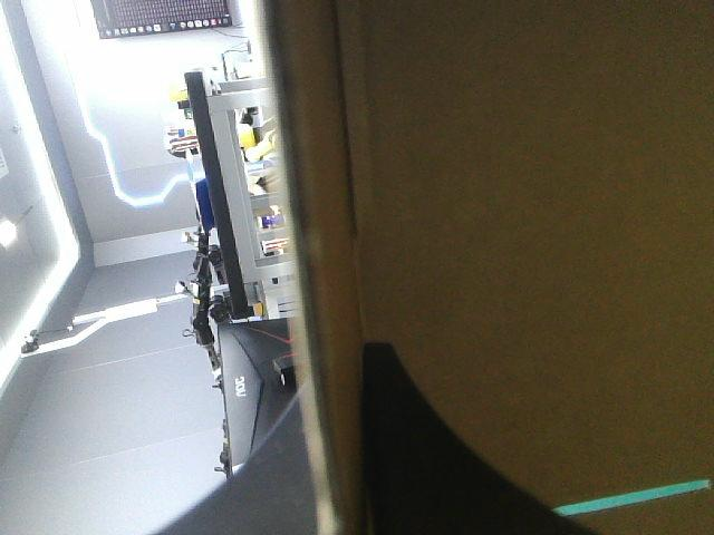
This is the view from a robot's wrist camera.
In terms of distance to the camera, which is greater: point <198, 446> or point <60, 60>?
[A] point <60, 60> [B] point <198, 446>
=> A
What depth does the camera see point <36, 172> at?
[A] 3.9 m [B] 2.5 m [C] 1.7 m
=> A
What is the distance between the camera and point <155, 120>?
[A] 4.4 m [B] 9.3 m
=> A
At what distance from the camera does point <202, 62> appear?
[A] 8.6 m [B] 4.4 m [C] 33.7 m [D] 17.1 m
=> B
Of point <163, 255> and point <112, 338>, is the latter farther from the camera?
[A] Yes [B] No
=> B
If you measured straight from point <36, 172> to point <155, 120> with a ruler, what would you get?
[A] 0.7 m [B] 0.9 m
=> B
